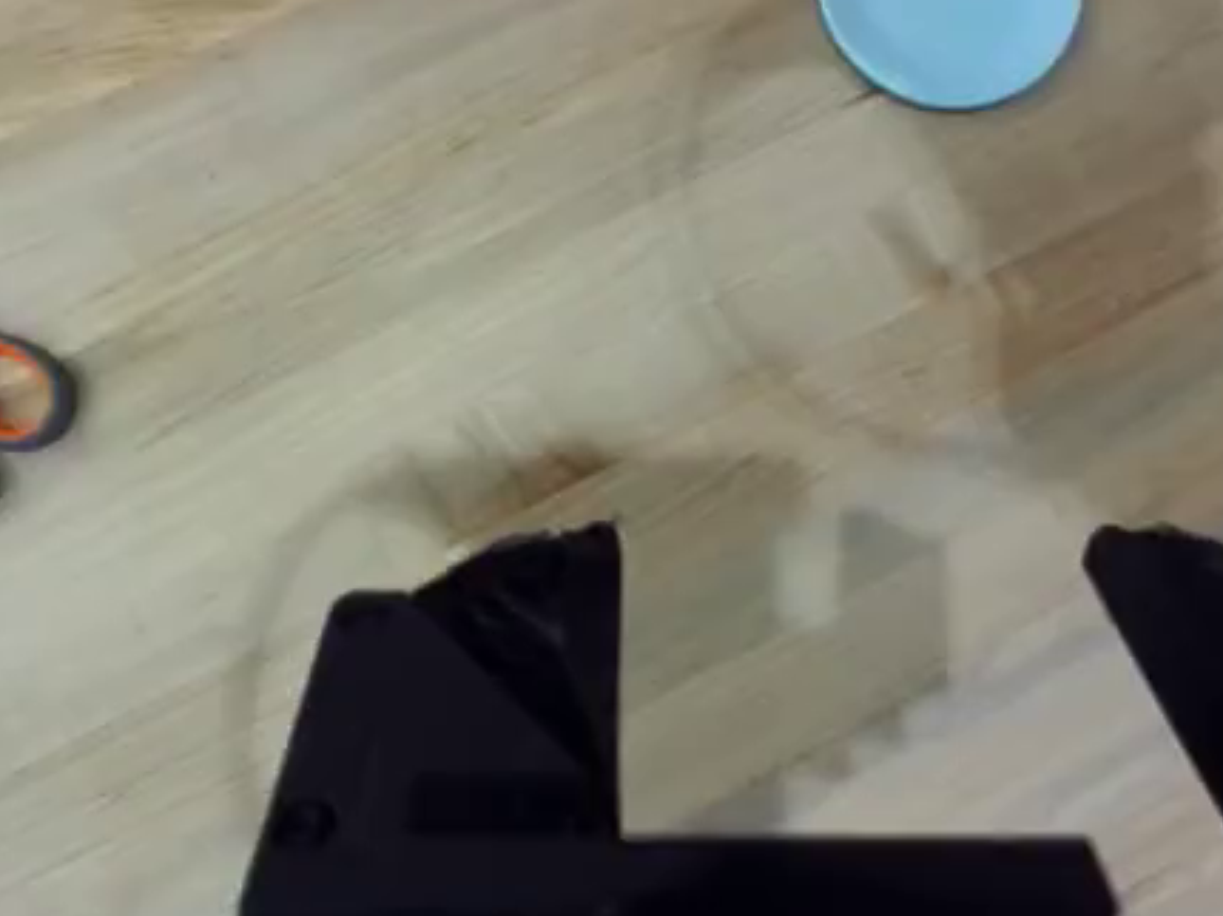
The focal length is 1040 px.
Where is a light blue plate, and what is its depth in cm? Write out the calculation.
Location: (951, 18)
Edges: (826, 31), (1073, 31)
Apparent size = 1073 - 826 = 247 px
Actual size ≈ 10.7 cm
Distance from the camera = focal length * actual size / apparent size = 1040 * 10.7 / 247 = 45.1 cm
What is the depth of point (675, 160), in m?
0.435
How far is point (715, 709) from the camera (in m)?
0.416
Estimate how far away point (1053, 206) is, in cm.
44.2
